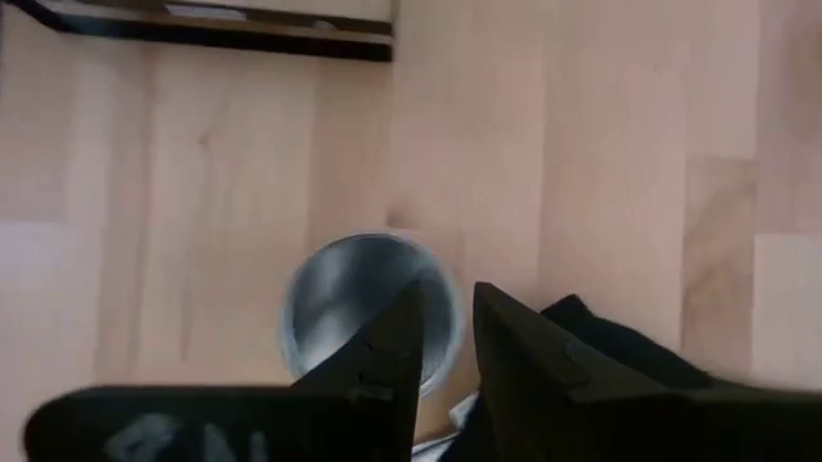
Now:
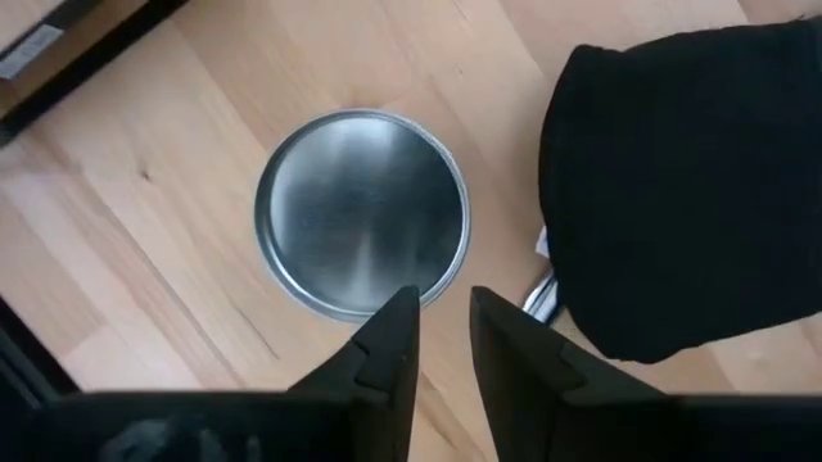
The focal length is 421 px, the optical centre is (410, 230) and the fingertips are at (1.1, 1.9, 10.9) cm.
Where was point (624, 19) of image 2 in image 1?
[606, 290]
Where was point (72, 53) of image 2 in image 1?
[230, 26]
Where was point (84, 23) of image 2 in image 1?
[261, 24]
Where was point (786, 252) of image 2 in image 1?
out of view
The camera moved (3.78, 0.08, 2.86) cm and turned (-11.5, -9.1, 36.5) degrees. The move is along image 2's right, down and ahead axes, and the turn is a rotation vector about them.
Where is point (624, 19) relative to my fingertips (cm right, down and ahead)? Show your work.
Match in image 1: (606, 290)
Lens distortion: small
Without the rotation = (606, 290) rotated by (11.5, 9.1, -36.5) degrees = (665, 46)
Disparity in x = 665 - 624 = 41 px
Pixels from centre = 665 - 410 = 255 px
Depth = (focal length × move right - pixels from centre × move ahead) / disparity = (421 × 3.78 - 255 × 2.86) / 41 = (1591.38 - 729.3) / 41 = 862.08 / 41 = 21.0 cm
Right of the camera ≈ 10.8 cm
Down from the camera ≈ -10.7 cm
From the fingertips = (right, down, depth) - fingertips = (10.8, -10.7, 21.0) - (1.1, 1.9, 10.9) = (9.7, -12.6, 10.1) cm
Between the fingers? no
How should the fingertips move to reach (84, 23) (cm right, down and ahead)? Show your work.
Match in image 1: (261, 24)
Lens distortion: small
Without the rotation = (261, 24) rotated by (11.5, 9.1, -36.5) degrees = (198, 51)
Disparity in x = 198 - 84 = 114 px
Pixels from centre = 198 - 410 = -212 px
Depth = (focal length × move right - pixels from centre × move ahead) / disparity = (421 × 3.78 - (-212) × 2.86) / 114 = (1591.38 - (-606.32)) / 114 = 2197.7 / 114 = 19.3 cm
Right of the camera ≈ -15.2 cm
Down from the camera ≈ -9.6 cm
From the fingertips = (right, down, depth) - fingertips = (-15.2, -9.6, 19.3) - (1.1, 1.9, 10.9) = (-16.3, -11.5, 8.4) cm
Between the fingers? no
